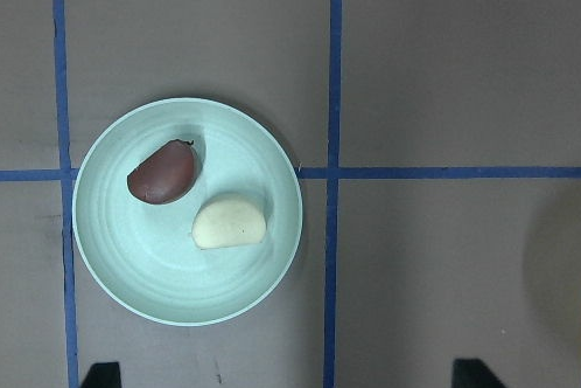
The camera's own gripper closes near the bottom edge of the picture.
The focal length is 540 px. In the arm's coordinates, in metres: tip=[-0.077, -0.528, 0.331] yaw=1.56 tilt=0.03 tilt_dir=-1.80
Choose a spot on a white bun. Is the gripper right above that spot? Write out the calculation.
White bun: at (229, 223)
Where the gripper would land: (266, 207)
Offset right in the image ≈ -0.031 m
Offset up in the image ≈ -0.008 m
Image right, in the arm's axes = (cos(yaw), sin(yaw)) = (cos(1.56), sin(1.56)) = (0.011, 1.000)
Image up, in the arm's axes = (-sin(yaw), cos(yaw)) = (-1.000, 0.011)
Move = offset right * image right + offset up * image up = -0.031 * (0.011, 1.000) + (-0.008) * (-1.000, 0.011) = (0.008, -0.031) m
New position = tip + move = (-0.077, -0.528) + (0.008, -0.031) = (-0.069, -0.559) m
Distance to move = sqrt(0.008^2 + (-0.031)^2) = 0.032 m
Lined up (within 0.02 m)? 0.032 >= 0.02, so no
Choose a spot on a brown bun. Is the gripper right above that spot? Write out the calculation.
Brown bun: at (165, 174)
Where the gripper would land: (266, 207)
Offset right in the image ≈ -0.083 m
Offset up in the image ≈ 0.033 m
Image right, in the arm's axes = (cos(yaw), sin(yaw)) = (cos(1.56), sin(1.56)) = (0.011, 1.000)
Image up, in the arm's axes = (-sin(yaw), cos(yaw)) = (-1.000, 0.011)
Move = offset right * image right + offset up * image up = -0.083 * (0.011, 1.000) + 0.033 * (-1.000, 0.011) = (-0.034, -0.083) m
New position = tip + move = (-0.077, -0.528) + (-0.034, -0.083) = (-0.111, -0.611) m
Distance to move = sqrt((-0.034)^2 + (-0.083)^2) = 0.090 m
Lined up (within 0.02 m)? 0.090 >= 0.02, so no
